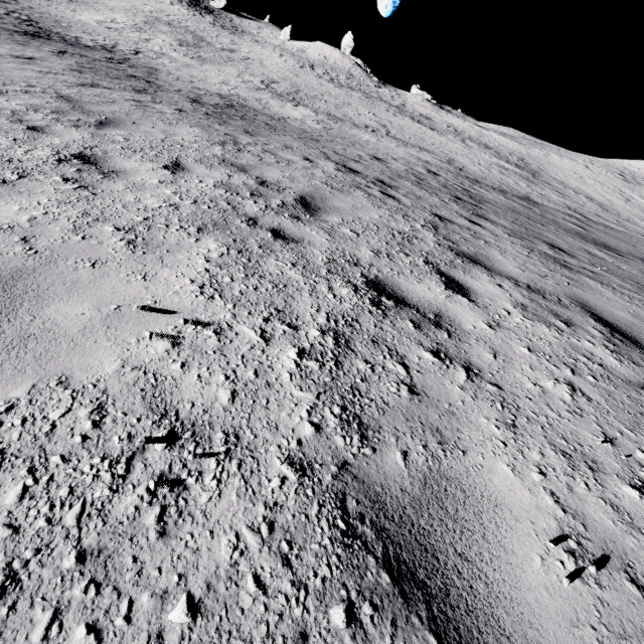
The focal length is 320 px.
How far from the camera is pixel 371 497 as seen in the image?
1441 millimetres

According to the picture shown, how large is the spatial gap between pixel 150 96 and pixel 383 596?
41.7 ft

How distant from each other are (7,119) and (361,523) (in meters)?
6.82

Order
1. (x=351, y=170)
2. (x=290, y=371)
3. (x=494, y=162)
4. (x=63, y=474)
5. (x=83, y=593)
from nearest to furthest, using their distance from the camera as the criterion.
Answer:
(x=83, y=593)
(x=63, y=474)
(x=290, y=371)
(x=351, y=170)
(x=494, y=162)

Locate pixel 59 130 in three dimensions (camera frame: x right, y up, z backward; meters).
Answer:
(-3.89, 2.84, -4.77)

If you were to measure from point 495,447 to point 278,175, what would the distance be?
5317 millimetres

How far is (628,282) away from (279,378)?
7.29 m

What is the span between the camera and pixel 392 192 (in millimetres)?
7230

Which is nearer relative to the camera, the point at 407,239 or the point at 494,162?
the point at 407,239

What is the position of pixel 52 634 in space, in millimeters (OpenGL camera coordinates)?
(-762, -885, -912)

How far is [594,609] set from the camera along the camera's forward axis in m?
1.29

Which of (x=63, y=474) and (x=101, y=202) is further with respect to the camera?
(x=101, y=202)

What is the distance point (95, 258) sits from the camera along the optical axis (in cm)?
241

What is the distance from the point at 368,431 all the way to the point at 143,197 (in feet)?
11.2

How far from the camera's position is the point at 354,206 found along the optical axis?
5.23 metres

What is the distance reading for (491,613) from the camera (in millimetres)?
1196

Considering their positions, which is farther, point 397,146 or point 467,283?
point 397,146

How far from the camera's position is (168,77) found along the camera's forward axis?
1609 centimetres

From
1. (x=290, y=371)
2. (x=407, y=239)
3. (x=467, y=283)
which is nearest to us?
(x=290, y=371)

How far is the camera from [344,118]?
23.7 metres

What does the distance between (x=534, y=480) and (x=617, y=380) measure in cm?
177

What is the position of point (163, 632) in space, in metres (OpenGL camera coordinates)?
(-0.47, -0.93, -0.96)

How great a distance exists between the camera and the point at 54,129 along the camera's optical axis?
4758mm
